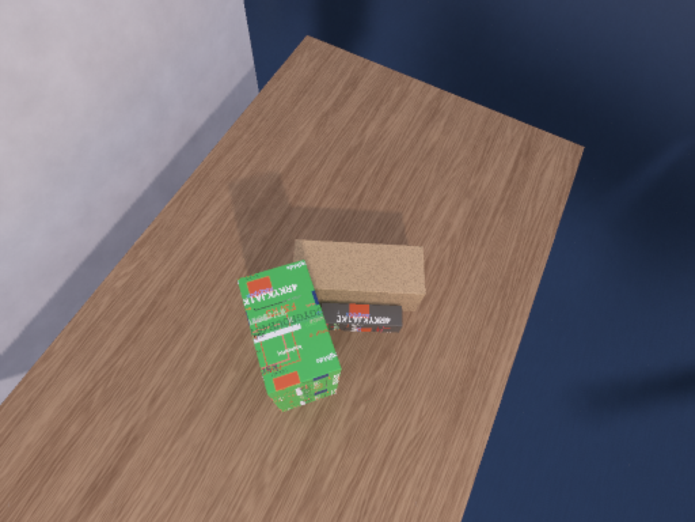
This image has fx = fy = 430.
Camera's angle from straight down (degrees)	25
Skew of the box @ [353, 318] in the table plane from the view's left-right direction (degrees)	1
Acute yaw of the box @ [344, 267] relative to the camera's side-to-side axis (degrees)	2
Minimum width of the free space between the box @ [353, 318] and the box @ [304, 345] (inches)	0.3
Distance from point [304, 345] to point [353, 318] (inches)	6.9
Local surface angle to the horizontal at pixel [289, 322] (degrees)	0
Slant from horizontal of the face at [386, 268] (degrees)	0
